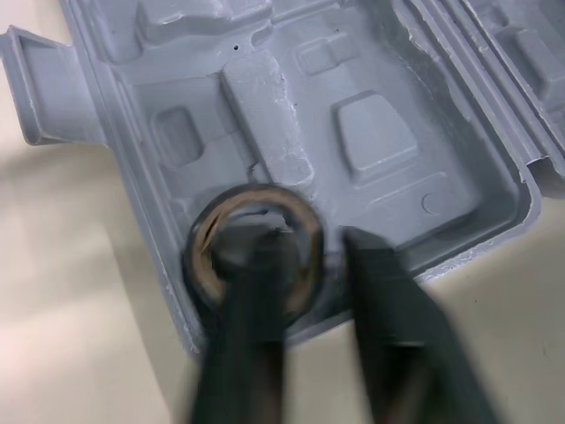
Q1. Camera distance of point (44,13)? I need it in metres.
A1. Roughly 0.142 metres

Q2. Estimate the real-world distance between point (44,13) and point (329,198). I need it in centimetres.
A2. Roughly 13.9 centimetres

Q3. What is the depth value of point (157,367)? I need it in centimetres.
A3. Roughly 11.0 centimetres

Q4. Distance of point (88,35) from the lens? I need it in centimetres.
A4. Roughly 12.4 centimetres

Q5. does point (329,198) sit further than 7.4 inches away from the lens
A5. No

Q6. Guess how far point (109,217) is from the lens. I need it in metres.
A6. Roughly 0.122 metres

